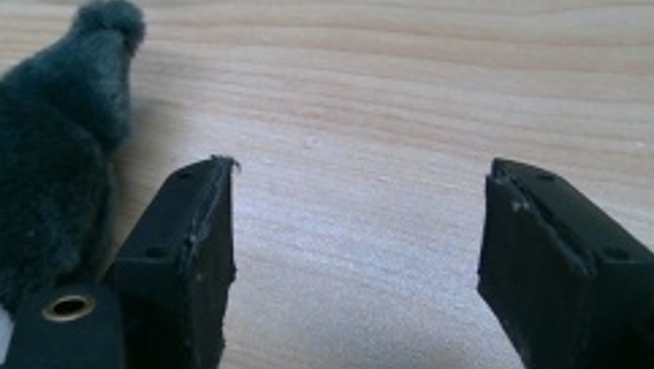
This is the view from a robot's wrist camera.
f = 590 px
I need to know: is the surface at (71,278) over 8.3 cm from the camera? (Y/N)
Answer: Y.
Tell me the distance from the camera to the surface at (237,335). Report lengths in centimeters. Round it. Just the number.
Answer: 13
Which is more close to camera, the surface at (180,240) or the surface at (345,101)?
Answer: surface at (180,240)
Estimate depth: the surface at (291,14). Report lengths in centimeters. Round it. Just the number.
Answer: 18
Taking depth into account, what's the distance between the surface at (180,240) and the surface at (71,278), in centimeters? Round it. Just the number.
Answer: 5
